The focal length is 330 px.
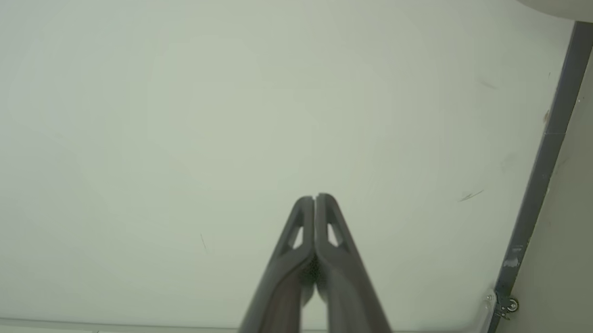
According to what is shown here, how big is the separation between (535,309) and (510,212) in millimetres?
248

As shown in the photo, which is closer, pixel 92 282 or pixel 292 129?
pixel 292 129

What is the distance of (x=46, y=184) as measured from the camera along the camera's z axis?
0.822 m

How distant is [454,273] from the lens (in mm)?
882

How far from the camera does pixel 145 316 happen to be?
1007 mm

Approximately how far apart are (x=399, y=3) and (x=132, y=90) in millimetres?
560

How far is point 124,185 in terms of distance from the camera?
81.5cm

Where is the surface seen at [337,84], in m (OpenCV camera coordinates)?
(0.083, -0.165, 0.695)

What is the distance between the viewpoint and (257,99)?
71.7 centimetres

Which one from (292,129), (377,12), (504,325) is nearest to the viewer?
(377,12)

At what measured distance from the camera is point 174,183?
31.86 inches

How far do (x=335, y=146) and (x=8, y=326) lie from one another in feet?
3.879

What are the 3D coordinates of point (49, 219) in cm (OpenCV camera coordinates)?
(-65.9, 14.2, 86.8)

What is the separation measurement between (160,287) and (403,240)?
70.6cm

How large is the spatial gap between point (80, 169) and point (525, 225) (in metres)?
1.091

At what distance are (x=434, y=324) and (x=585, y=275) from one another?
1.497 ft

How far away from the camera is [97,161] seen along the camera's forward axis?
31.08 inches

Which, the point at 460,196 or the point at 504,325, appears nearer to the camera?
the point at 460,196

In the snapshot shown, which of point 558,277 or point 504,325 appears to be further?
point 504,325

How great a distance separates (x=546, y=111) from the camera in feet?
2.270

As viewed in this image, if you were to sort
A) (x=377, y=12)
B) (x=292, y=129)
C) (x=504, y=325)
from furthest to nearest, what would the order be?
(x=504, y=325) → (x=292, y=129) → (x=377, y=12)

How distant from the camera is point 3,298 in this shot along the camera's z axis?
101.3 cm

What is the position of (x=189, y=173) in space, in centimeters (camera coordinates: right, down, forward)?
(-25.5, 1.9, 79.6)
